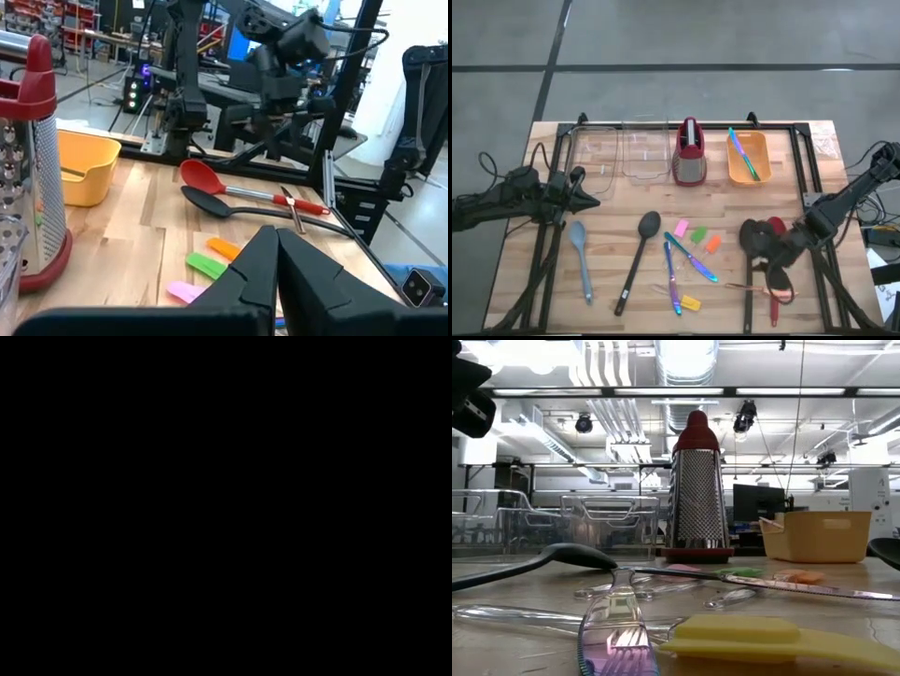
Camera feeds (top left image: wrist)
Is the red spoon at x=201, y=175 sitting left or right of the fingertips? Left
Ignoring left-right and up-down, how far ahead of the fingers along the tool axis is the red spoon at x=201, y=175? 42.0 centimeters
